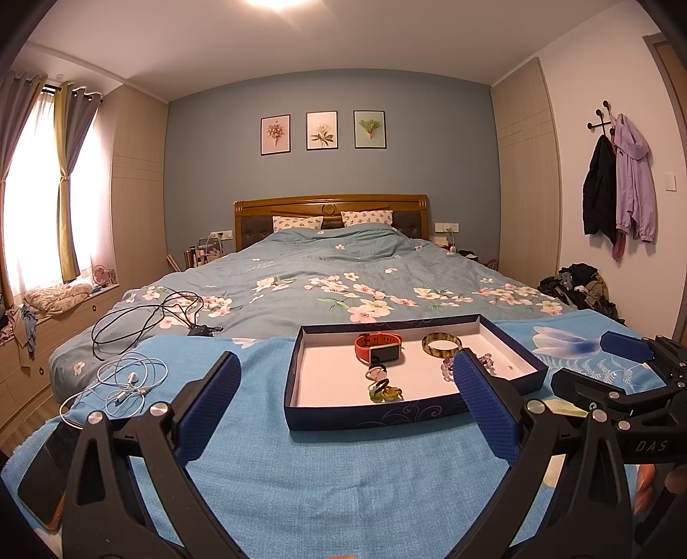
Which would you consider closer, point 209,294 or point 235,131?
point 209,294

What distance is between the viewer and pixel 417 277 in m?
1.16

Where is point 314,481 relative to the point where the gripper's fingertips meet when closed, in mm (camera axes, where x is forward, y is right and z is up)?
(32, -25, -126)

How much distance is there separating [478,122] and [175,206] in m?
3.31

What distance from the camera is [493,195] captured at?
2334 mm

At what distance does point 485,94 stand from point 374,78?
4.036 ft

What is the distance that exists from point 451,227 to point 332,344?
235.4 cm

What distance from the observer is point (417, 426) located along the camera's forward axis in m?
0.22

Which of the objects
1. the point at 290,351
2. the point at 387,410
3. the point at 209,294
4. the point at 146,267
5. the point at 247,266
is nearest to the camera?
the point at 387,410

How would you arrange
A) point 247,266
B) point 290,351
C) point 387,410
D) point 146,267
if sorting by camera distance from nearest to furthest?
1. point 387,410
2. point 290,351
3. point 247,266
4. point 146,267

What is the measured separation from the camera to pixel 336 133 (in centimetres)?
220.3

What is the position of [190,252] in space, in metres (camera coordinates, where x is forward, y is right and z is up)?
(2.185, -1.476, 0.233)

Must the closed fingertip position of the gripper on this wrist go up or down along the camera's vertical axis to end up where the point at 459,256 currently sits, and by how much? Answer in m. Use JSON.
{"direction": "up", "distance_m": 0.158}

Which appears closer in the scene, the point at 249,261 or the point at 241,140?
the point at 249,261

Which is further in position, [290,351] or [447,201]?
[447,201]

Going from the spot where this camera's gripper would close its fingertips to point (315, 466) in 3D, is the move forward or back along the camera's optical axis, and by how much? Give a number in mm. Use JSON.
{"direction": "forward", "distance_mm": 48}

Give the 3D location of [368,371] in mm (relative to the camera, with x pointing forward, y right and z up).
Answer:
(314, 27, -117)

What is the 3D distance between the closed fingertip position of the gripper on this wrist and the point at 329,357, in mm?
240

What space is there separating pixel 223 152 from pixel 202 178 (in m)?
0.34

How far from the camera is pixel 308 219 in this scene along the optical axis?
2.20 meters

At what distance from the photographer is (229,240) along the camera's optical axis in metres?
2.42

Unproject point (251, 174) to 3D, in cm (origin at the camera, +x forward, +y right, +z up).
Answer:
(228.4, -90.5, 97.8)

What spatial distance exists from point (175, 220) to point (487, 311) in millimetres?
2895

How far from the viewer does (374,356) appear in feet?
1.09

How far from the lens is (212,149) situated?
2.21 m

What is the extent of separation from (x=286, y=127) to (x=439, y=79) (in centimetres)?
166.5

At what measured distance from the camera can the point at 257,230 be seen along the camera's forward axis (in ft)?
7.54
